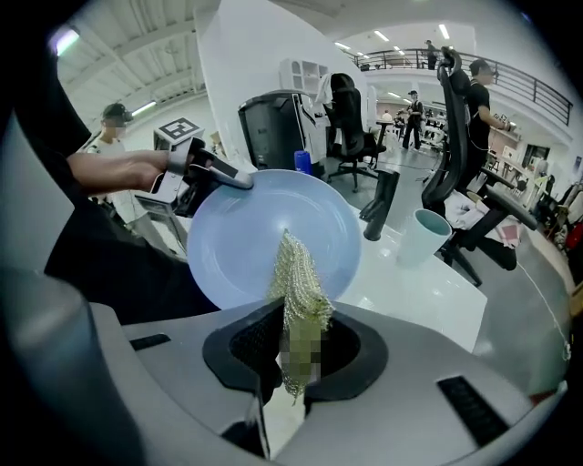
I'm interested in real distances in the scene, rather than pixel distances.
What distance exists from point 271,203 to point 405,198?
5.379ft

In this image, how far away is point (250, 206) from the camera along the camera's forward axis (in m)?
0.242

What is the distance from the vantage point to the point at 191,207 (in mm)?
203

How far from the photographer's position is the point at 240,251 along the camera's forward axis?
0.723 feet

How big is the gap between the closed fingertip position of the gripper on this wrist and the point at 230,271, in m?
0.141

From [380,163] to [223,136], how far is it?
235.0 cm

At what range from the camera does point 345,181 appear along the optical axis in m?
1.609

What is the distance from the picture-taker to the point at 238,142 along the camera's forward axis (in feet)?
4.401

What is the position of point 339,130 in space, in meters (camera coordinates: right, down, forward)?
(0.399, -0.988, 1.145)

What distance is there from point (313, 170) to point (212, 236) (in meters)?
1.588

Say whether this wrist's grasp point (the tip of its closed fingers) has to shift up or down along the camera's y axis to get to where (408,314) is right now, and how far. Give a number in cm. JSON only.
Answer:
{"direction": "down", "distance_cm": 10.9}

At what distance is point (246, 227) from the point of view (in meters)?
0.235

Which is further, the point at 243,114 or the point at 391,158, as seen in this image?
the point at 391,158

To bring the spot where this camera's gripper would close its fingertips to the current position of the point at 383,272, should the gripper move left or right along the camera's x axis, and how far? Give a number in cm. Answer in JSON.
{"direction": "right", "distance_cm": 19.7}

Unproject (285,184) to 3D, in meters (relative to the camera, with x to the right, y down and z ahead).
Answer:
(-0.025, -0.091, 0.257)

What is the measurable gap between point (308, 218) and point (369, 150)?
137.9 cm

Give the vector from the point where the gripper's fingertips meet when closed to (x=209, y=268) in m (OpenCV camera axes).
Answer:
(-0.131, 0.004, 0.081)

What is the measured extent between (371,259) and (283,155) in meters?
1.305

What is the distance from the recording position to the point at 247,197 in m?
0.241

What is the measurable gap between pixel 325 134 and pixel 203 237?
273.6 centimetres

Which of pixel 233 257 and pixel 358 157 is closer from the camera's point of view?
pixel 233 257

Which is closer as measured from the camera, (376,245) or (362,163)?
(376,245)

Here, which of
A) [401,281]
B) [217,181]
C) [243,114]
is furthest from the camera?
[243,114]

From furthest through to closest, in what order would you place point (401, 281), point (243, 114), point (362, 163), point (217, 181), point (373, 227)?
1. point (362, 163)
2. point (243, 114)
3. point (373, 227)
4. point (401, 281)
5. point (217, 181)

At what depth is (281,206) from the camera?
0.841ft

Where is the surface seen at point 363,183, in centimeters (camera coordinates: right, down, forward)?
(79.6, -58.5, 154.0)

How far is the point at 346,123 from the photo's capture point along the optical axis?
1.037 metres
